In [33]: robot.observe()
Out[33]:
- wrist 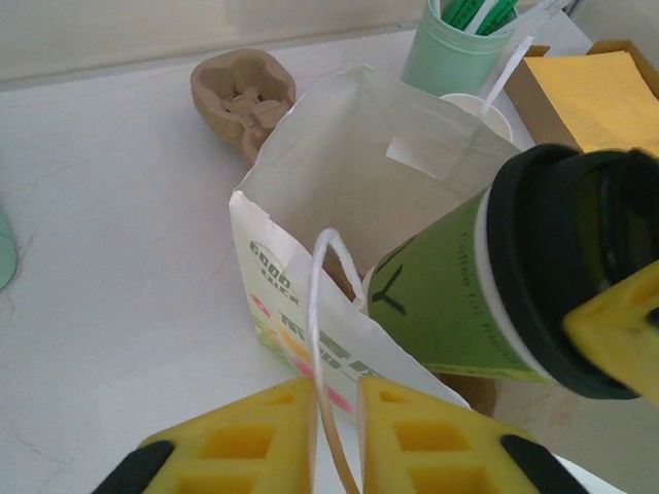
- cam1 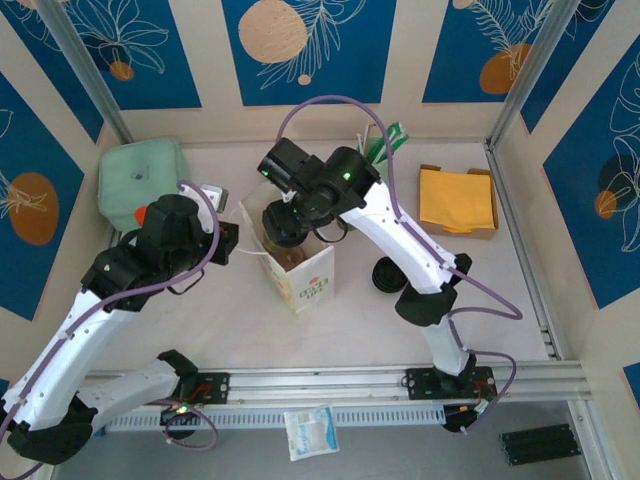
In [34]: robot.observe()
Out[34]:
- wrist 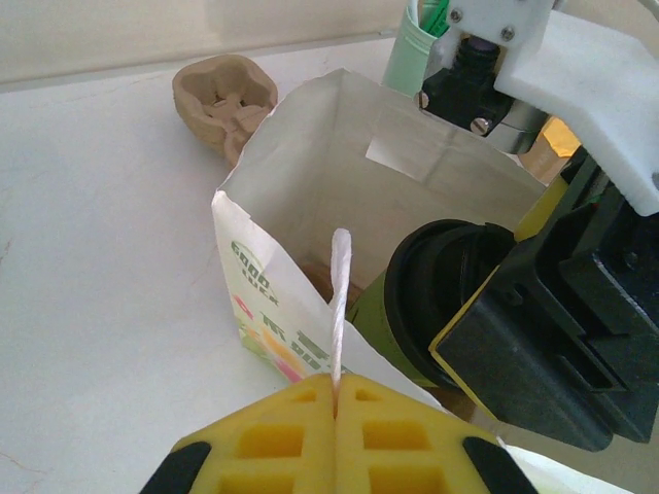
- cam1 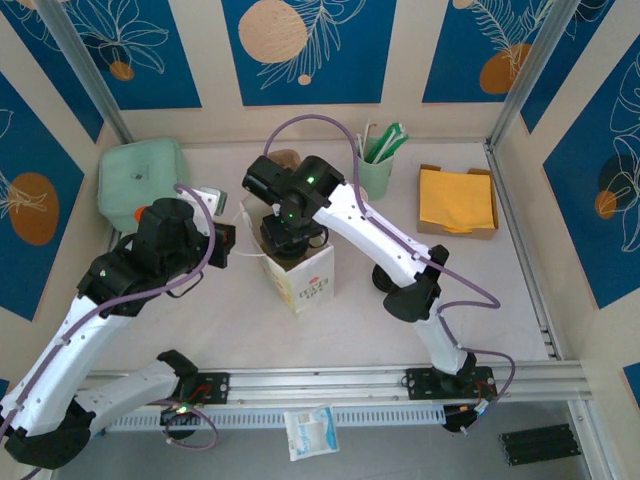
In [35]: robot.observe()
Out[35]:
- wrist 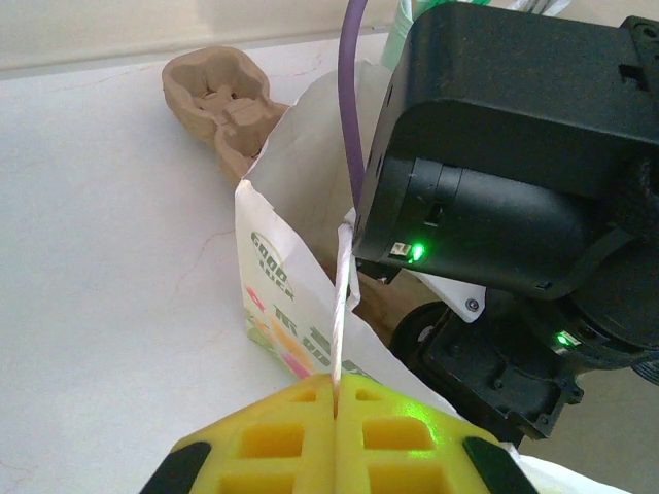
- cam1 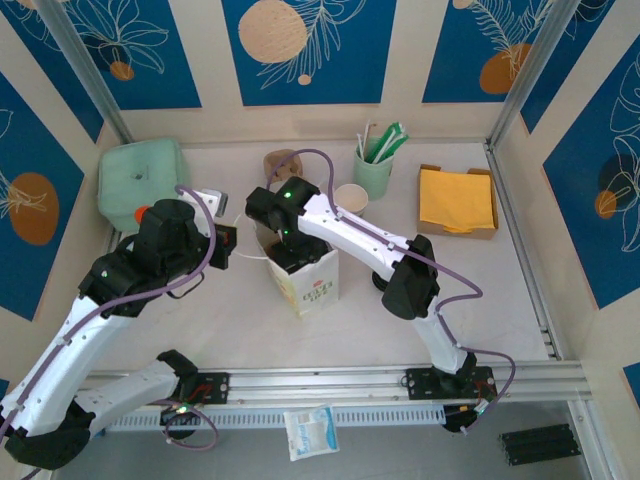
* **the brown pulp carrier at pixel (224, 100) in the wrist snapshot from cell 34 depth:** 50.3 cm
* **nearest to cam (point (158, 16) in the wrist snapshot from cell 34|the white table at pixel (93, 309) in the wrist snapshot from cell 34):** the white table at pixel (93, 309) in the wrist snapshot from cell 34
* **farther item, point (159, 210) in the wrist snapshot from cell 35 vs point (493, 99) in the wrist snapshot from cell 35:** point (159, 210) in the wrist snapshot from cell 35
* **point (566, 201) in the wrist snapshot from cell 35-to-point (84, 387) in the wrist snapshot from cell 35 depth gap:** 26.0 cm
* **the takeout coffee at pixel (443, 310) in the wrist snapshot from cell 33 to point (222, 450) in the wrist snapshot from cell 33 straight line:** 10.2 cm
